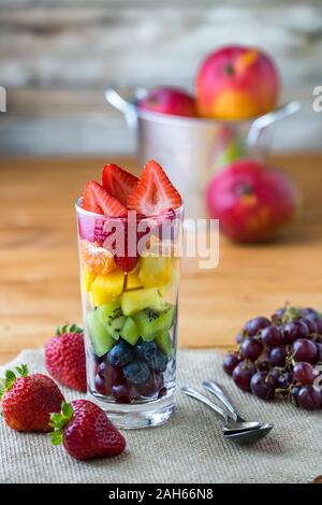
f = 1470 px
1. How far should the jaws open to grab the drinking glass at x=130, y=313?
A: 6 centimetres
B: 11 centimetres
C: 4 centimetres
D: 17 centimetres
A: 6 centimetres
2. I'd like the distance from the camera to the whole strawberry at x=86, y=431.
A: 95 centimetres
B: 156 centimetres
A: 95 centimetres
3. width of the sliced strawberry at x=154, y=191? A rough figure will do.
3 centimetres
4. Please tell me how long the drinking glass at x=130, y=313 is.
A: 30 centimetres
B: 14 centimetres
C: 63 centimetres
B: 14 centimetres
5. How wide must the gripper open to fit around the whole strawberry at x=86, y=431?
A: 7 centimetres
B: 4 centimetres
B: 4 centimetres
